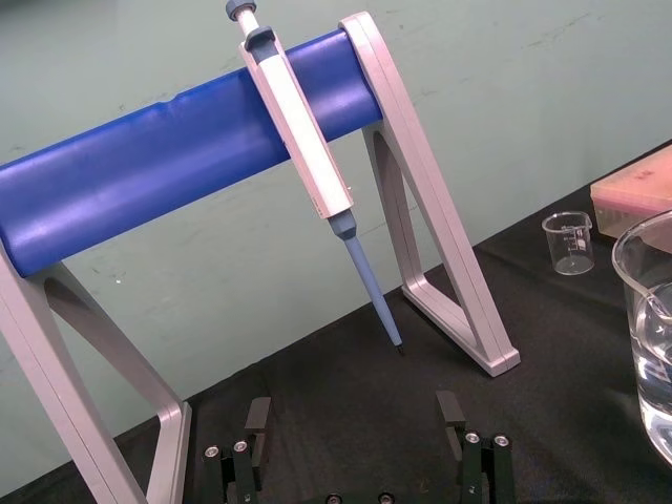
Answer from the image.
- distance from camera to the surface at (32, 38)?
- Roughly 520 mm.
- Tell me the distance between the camera and the surface at (507, 104).
- It's 750 mm away.
- closest to cam between the surface at (33, 134) and the surface at (406, 371)?
- The surface at (406, 371) sits closer.
- From the camera, how far is the surface at (165, 71)?
- About 574 mm.
- need distance the surface at (165, 71) to the surface at (594, 275)
- About 575 mm, straight-line.
